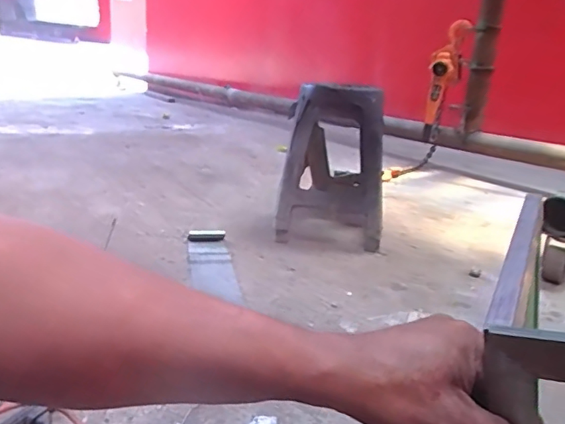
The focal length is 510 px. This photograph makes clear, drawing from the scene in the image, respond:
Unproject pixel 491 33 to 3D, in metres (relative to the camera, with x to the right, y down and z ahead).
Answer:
(0.963, -0.824, 2.368)

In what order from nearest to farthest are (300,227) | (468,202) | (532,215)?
(532,215) < (300,227) < (468,202)

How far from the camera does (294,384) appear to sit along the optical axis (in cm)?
29.8

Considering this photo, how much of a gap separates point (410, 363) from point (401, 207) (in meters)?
1.865

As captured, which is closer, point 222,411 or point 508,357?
point 508,357

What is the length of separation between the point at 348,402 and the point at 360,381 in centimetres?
1.8

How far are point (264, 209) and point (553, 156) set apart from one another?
1.317 m

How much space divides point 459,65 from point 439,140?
1.486 feet

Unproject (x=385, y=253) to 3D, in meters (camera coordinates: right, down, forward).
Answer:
(0.319, 0.130, 1.593)

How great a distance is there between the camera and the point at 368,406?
29.3 centimetres

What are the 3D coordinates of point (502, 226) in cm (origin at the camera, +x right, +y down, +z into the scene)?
(76.9, 5.0, 179.8)

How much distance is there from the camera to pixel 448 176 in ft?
8.303

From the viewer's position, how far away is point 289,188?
1.573m

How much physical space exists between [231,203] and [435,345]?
1723mm

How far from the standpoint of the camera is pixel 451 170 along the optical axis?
2.760m

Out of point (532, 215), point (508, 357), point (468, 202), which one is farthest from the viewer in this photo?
point (468, 202)

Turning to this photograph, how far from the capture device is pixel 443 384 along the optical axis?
0.289m

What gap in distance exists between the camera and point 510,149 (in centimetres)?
233.5

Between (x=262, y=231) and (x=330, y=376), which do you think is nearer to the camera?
(x=330, y=376)

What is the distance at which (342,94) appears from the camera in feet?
4.963

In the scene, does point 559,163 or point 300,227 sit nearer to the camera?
point 300,227

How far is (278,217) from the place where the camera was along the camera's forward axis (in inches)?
63.12

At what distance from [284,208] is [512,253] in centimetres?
96.6
